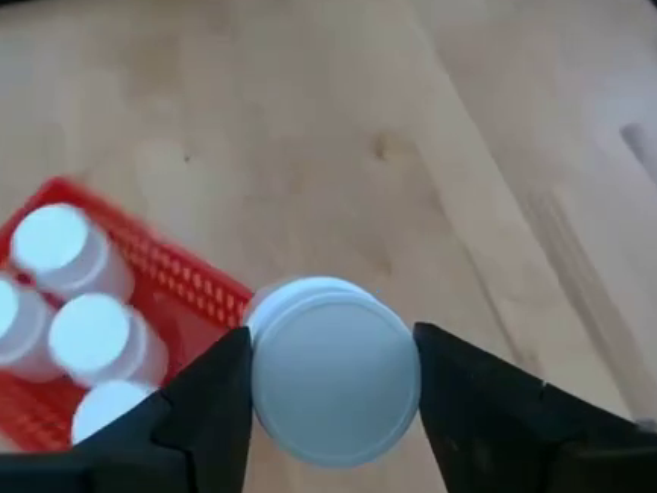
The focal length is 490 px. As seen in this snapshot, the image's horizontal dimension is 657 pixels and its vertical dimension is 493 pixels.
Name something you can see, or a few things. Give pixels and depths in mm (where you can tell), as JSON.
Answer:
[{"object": "square red mesh basket", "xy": [191, 273]}, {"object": "small white capped pill bottle", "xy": [334, 373], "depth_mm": 96}]

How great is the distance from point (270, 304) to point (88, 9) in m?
0.362

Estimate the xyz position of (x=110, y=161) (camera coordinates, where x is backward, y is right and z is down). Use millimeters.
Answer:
(-307, -142, -55)

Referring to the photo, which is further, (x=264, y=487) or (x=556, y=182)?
(x=556, y=182)

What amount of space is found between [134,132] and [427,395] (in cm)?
28.4

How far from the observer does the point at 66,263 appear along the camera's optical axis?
20.3cm

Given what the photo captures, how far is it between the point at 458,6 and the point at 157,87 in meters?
0.232

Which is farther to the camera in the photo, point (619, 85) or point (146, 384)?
point (619, 85)

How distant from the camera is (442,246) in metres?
0.298

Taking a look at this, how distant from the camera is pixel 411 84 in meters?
0.347

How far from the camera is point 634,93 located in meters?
0.355

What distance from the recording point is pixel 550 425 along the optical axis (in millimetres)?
65

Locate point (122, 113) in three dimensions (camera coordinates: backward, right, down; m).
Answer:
(-0.323, -0.140, -0.091)

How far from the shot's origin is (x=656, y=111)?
34.9 centimetres

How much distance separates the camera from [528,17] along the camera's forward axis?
0.379 meters

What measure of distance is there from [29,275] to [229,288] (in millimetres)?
96

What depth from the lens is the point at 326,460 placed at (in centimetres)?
9.6

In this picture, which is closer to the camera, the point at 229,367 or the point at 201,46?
the point at 229,367
